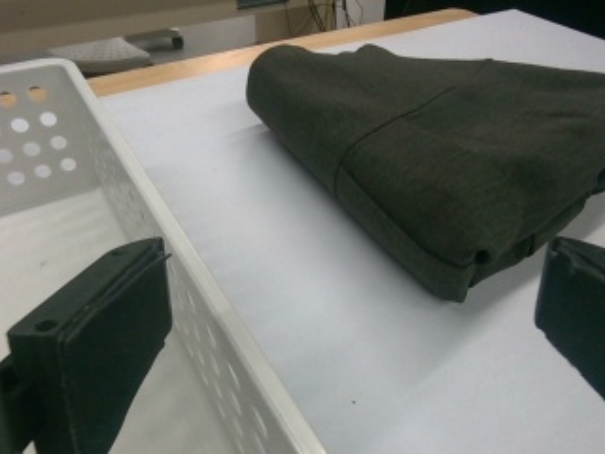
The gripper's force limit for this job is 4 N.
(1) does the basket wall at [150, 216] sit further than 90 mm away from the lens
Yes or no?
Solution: yes
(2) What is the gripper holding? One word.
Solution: Nothing
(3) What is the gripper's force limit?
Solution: 4 N
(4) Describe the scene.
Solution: A folded dark fabric item lies on a white surface with a wooden edge showing behind it. A pale plastic basket with round holes is on the left. Two dark gripper fingers show at the left and right of the view.
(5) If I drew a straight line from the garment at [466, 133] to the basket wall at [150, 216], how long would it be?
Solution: Around 187 mm.
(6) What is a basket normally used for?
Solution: It is used for holding, storing or carrying things.
